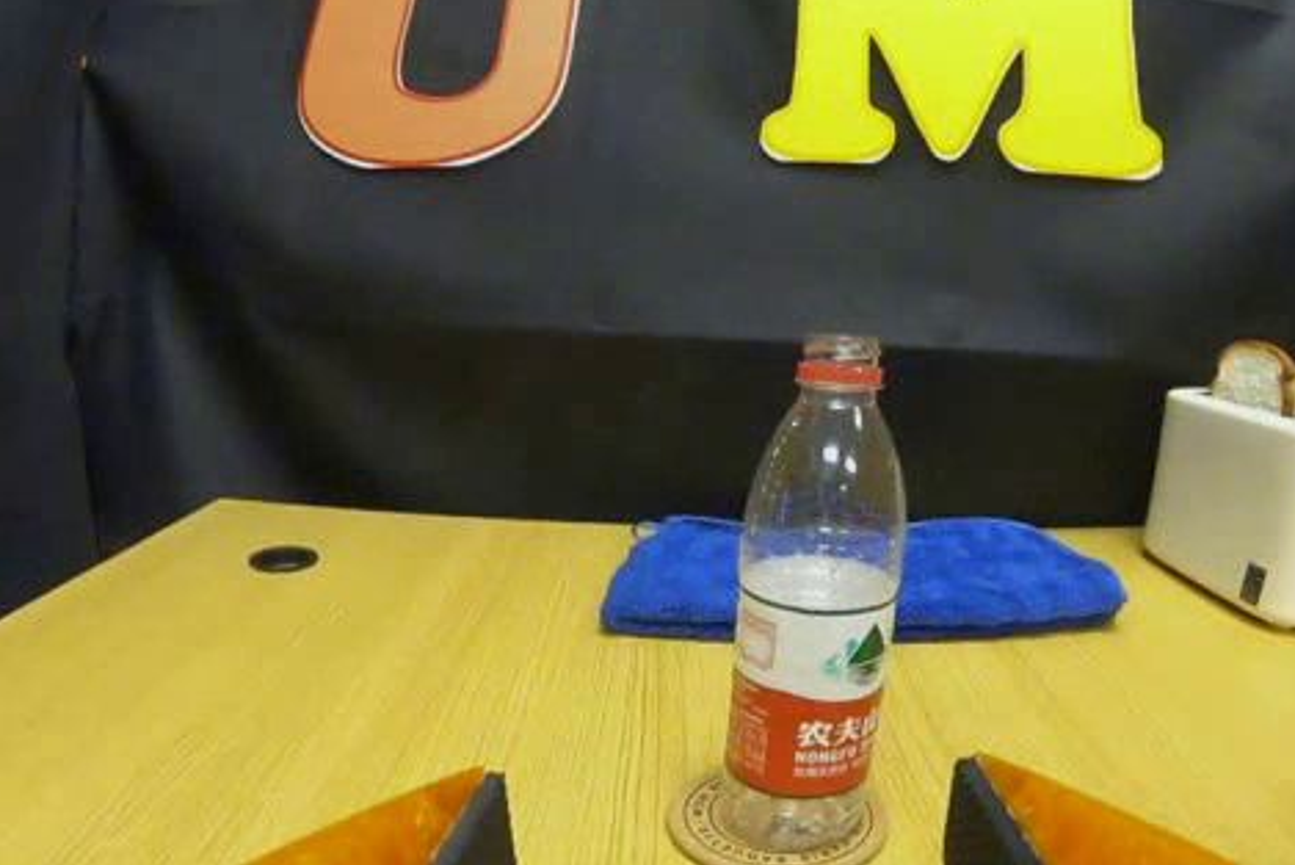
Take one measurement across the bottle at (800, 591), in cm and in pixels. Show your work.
Physical span ~ 5.4 cm
Opposite edges: (738, 585), (895, 601)
Apparent span = sqrt((895 - 738)**2 + (601 - 585)**2) = 158 px
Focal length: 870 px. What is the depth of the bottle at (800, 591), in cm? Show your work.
Distance = focal length * physical span / apparent span = 870 * 5.4 / 158 = 29.7 cm
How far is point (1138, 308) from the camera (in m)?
0.672
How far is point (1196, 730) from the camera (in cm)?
39.3
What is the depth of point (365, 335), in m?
0.711
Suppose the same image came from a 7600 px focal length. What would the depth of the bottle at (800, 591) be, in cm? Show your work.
Distance = focal length * physical span / apparent span = 7600 * 5.4 / 158 = 259.7 cm
